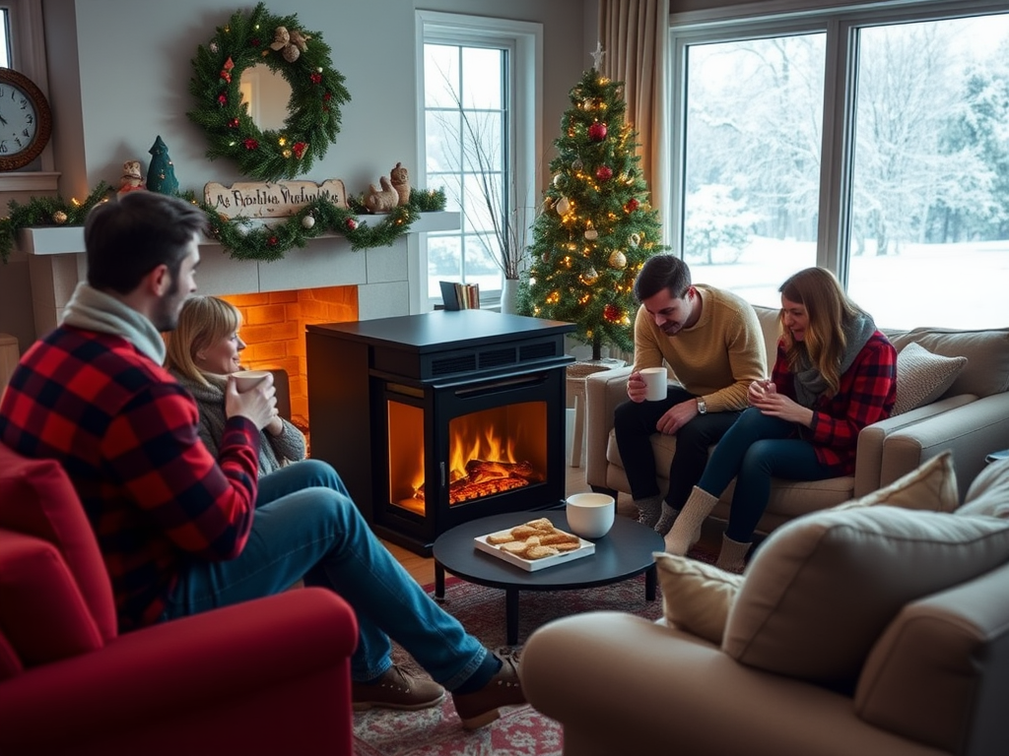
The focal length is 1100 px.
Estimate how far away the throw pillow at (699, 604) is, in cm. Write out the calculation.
Opposite edges: (654, 553), (741, 586)
True size ≈ 14.9 cm
Size in pixels = √((741 − 654)² + (586 − 553)²) = 93 px
Distance from the camera = focal length × true size ÷ size in pixels = 1100 × 14.9 ÷ 93 = 176.2 cm
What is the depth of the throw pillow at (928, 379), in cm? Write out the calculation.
Opposite edges: (896, 362), (967, 362)
True size ≈ 23.1 cm
Size in pixels = 967 − 896 = 71 px
Distance from the camera = focal length × true size ÷ size in pixels = 1100 × 23.1 ÷ 71 = 357.9 cm
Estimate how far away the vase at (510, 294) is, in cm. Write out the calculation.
Opposite edges: (511, 278), (507, 314)
True size ≈ 18.3 cm
Size in pixels = √((511 − 507)² + (314 − 278)²) = 36 px
Distance from the camera = focal length × true size ÷ size in pixels = 1100 × 18.3 ÷ 36 = 559.2 cm
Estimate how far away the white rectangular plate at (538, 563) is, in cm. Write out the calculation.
Opposite edges: (474, 547), (594, 551)
True size ≈ 32.5 cm
Size in pixels = √((594 − 474)² + (551 − 547)²) = 120 px
Distance from the camera = focal length × true size ÷ size in pixels = 1100 × 32.5 ÷ 120 = 297.9 cm
